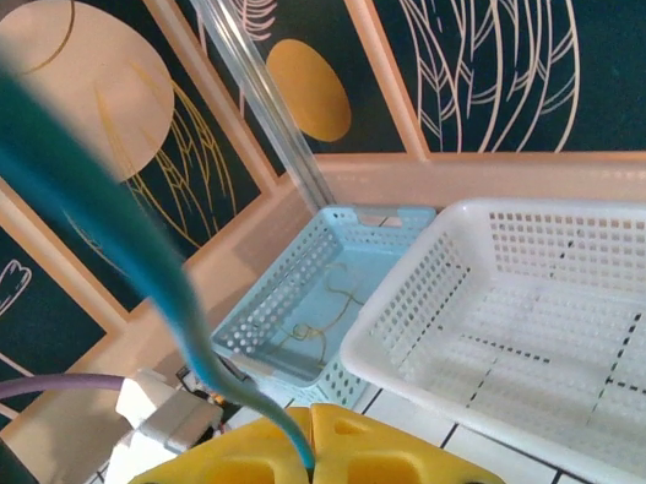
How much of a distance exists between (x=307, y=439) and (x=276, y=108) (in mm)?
809

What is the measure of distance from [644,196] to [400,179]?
33.2cm

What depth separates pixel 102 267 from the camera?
70.4 cm

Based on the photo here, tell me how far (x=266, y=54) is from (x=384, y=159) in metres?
0.25

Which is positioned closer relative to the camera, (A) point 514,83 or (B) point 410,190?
(A) point 514,83

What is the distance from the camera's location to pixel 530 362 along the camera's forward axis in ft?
1.64

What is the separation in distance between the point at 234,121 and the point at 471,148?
1.285 feet

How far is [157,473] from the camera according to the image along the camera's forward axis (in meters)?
0.07

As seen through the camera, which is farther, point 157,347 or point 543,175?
point 157,347

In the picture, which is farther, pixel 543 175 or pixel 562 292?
pixel 543 175

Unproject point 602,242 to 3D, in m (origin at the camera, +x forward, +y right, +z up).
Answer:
(0.493, 0.278, 0.000)

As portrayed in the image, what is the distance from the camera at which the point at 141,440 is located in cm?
18.9

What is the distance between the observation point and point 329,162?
2.851ft

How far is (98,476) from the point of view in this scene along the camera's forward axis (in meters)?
0.65

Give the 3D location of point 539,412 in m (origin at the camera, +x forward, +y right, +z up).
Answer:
(0.455, 0.202, -0.159)

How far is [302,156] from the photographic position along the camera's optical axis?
886 millimetres

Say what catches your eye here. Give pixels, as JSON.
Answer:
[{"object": "blue wire", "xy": [171, 287]}]

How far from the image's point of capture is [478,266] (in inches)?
23.66
